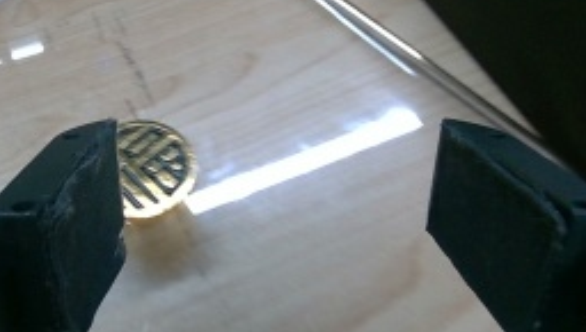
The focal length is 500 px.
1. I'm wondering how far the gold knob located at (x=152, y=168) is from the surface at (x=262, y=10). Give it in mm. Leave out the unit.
109
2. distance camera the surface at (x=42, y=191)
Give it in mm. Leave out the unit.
74
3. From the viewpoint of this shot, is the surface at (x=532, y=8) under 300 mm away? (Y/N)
Y
